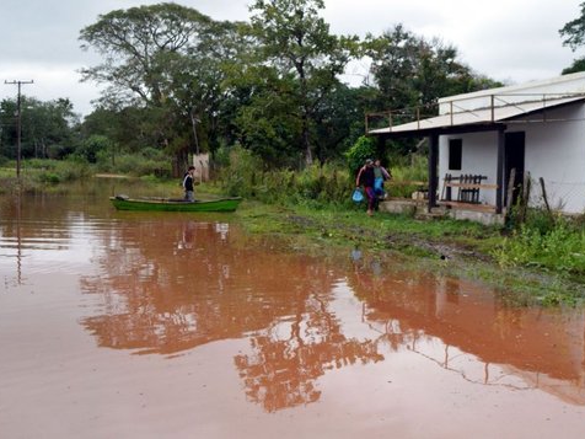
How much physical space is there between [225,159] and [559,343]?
3302 cm

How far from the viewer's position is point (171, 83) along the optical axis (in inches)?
1673

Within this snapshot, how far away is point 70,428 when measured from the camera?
483 centimetres

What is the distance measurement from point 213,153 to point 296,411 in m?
39.3

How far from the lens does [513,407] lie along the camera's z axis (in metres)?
5.30

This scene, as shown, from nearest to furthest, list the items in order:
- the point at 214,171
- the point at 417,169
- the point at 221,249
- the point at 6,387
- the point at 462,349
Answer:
the point at 6,387
the point at 462,349
the point at 221,249
the point at 417,169
the point at 214,171

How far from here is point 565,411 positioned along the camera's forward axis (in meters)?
5.26

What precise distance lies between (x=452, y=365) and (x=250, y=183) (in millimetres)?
24331

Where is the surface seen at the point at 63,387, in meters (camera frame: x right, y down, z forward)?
(-2.11, 1.55, 5.64)

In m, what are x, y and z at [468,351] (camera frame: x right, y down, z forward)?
(2.00, 1.49, 6.87)

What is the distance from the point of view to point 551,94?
51.4 ft

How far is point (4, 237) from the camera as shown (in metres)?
16.2

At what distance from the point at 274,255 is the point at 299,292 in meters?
3.61

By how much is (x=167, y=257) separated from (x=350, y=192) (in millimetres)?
11114

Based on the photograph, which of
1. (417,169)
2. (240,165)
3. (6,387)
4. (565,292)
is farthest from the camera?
(240,165)

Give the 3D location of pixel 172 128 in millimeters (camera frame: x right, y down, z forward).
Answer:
(-8844, -6719, 45099)

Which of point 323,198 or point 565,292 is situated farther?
point 323,198

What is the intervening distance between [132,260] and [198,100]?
104 feet

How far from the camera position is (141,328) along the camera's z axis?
298 inches

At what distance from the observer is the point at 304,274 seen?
1112 cm

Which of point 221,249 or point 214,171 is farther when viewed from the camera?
point 214,171

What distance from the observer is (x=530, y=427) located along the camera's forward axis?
491cm
